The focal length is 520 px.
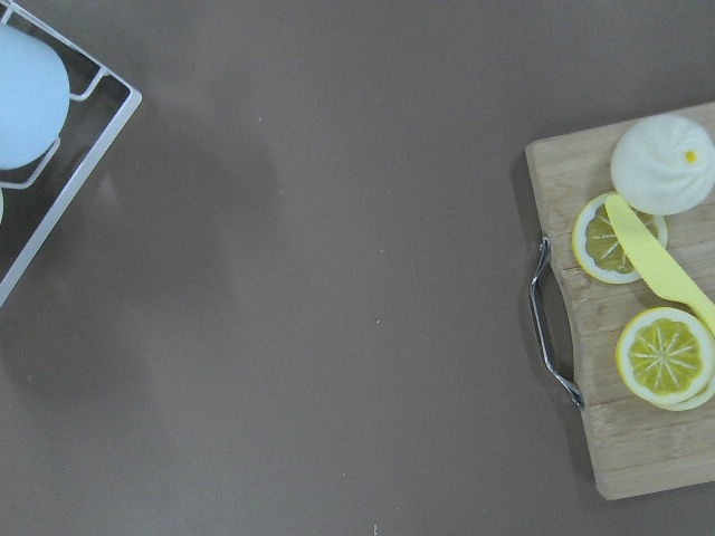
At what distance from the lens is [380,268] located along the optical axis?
353mm

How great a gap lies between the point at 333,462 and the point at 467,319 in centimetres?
13.5

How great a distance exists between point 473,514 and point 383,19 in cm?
34.1

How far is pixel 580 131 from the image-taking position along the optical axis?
34.3 centimetres

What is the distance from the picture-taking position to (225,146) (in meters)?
0.35

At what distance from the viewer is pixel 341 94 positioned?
0.35 meters

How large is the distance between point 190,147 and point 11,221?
0.448 ft

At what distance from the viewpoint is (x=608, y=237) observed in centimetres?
32.5

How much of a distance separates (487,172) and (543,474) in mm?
208

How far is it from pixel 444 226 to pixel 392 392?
119 mm

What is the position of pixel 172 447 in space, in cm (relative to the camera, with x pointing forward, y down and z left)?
(36.5, 12.4, 13.0)

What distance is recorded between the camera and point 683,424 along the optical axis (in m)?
0.33

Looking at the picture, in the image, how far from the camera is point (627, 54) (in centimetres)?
34.0

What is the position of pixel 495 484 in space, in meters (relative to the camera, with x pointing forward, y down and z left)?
(0.355, 0.145, -0.094)

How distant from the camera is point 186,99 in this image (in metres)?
0.35

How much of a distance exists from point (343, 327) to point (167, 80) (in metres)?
0.21

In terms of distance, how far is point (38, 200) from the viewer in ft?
1.18

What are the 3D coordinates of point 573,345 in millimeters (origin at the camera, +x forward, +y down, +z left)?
(341, 49, -141)
